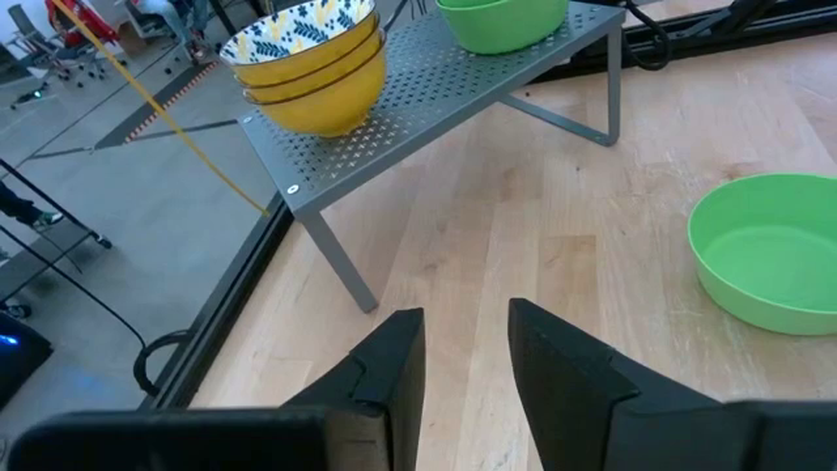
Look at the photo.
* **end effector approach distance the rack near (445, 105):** 25 cm
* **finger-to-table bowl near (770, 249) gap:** 31 cm
